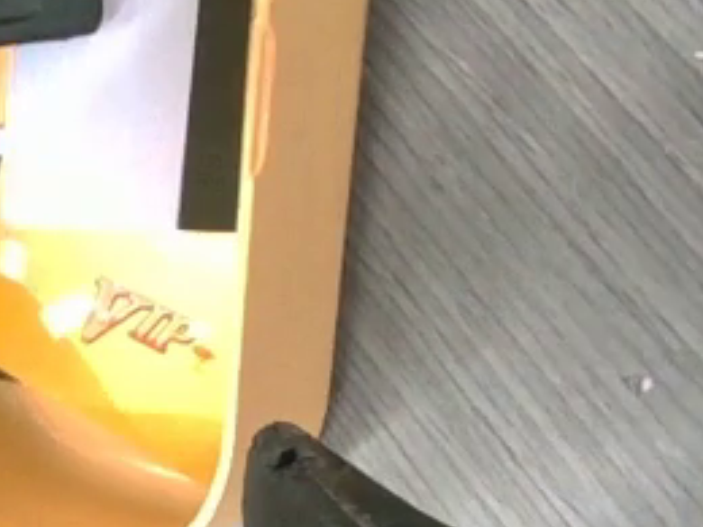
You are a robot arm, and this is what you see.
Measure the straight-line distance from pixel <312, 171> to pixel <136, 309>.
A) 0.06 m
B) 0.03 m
A) 0.06 m
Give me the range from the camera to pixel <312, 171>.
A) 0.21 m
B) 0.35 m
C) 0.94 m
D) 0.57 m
A) 0.21 m
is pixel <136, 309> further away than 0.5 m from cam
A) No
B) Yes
A) No
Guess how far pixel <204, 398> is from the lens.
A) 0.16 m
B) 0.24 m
B) 0.24 m
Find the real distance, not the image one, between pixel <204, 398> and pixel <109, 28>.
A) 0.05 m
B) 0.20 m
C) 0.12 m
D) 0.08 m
D) 0.08 m
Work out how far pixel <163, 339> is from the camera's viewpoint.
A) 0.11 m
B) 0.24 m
B) 0.24 m
